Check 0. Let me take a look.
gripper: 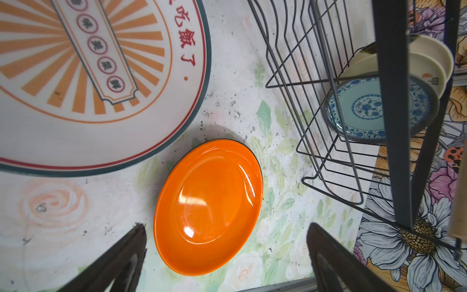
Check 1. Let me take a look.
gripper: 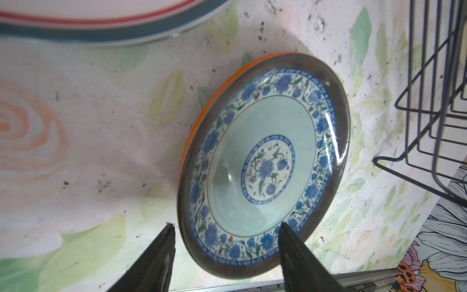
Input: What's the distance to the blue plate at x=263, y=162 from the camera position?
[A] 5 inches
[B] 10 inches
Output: A
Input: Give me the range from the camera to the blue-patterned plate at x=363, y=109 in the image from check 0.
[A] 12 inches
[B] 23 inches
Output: A
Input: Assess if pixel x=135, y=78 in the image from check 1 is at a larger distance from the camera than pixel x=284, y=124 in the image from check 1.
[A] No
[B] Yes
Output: A
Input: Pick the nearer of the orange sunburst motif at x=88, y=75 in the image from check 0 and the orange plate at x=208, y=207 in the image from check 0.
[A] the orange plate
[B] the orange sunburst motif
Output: B
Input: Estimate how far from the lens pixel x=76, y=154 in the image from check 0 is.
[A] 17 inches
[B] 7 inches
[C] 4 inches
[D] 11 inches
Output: C
